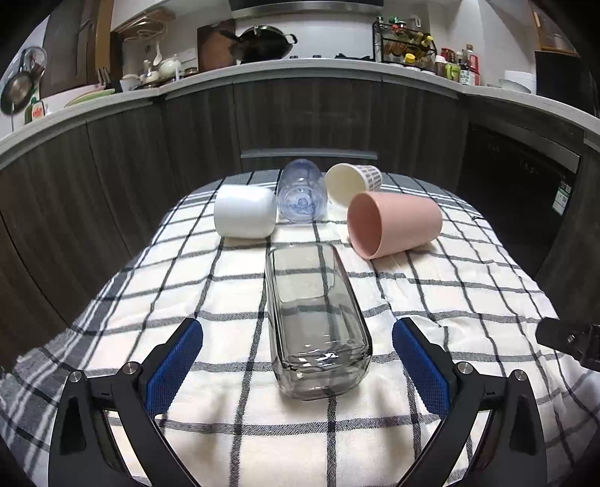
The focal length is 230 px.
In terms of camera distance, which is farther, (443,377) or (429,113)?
(429,113)

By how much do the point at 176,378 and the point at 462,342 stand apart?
212 millimetres

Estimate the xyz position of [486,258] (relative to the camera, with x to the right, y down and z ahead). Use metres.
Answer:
(0.261, 0.005, 0.241)

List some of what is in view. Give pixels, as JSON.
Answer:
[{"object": "clear glass cup", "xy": [315, 326]}]

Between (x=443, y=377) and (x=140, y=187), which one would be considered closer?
(x=443, y=377)

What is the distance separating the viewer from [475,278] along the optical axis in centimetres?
21.3

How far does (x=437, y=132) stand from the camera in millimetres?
732

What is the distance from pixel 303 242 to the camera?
28.1 cm

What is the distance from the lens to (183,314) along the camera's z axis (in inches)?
7.51

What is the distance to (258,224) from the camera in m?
0.256

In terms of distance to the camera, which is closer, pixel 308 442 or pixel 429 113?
pixel 308 442

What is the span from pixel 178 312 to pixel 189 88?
98.2 cm

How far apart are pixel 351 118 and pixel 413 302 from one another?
32.17 inches

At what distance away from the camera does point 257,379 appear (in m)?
0.145

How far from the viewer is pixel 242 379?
145 millimetres

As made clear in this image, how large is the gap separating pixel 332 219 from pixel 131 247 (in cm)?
83.0

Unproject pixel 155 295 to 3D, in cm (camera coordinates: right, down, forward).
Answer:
(-15.2, 4.3, 20.9)

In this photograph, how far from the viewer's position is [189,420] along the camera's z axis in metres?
0.114
